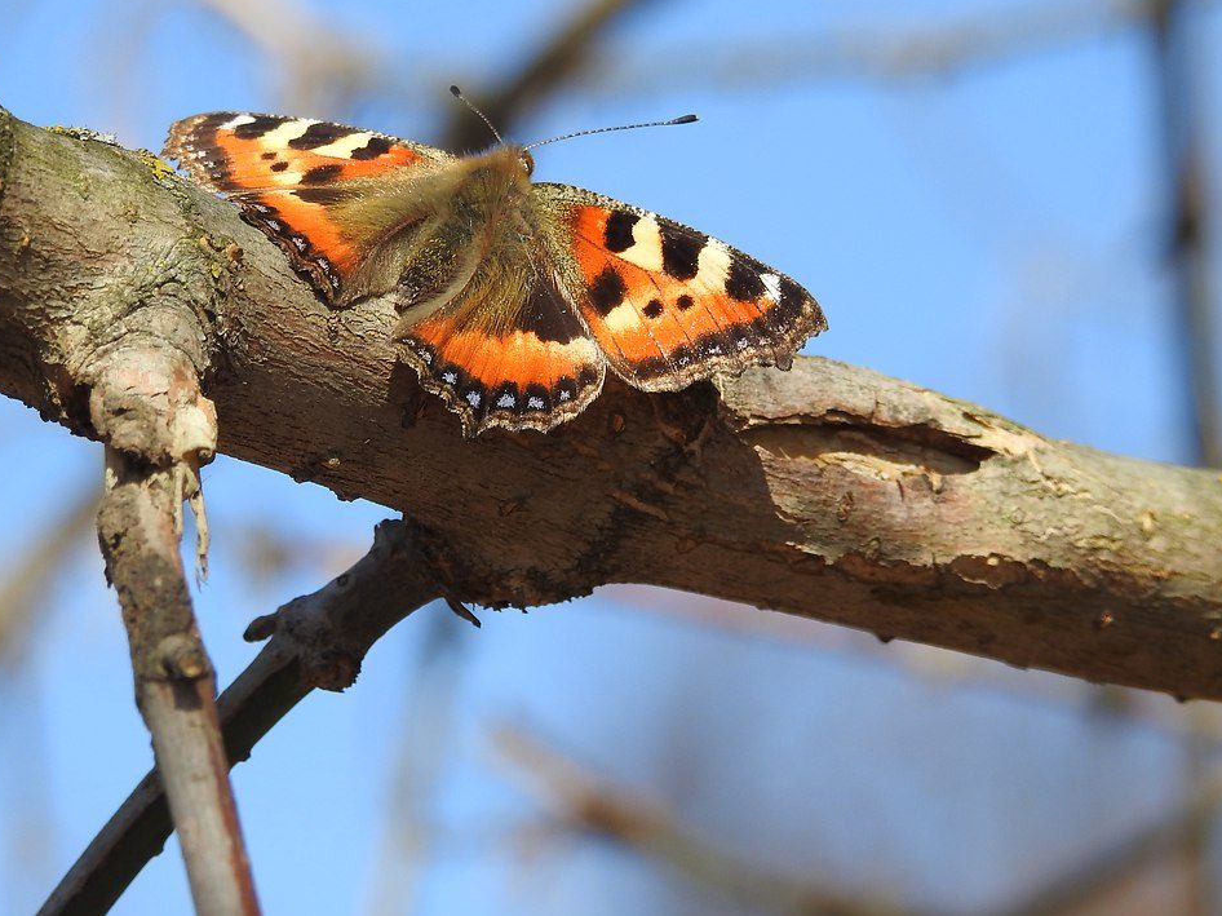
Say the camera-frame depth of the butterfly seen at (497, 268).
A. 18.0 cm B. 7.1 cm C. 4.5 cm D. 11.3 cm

A. 18.0 cm

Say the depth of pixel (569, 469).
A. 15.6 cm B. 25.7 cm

A. 15.6 cm

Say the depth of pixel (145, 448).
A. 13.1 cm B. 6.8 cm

A. 13.1 cm

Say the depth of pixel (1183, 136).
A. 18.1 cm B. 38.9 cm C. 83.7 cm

A. 18.1 cm

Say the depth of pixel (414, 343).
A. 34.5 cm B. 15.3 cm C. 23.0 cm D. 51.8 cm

B. 15.3 cm

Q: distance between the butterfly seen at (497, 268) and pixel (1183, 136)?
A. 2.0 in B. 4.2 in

A. 2.0 in

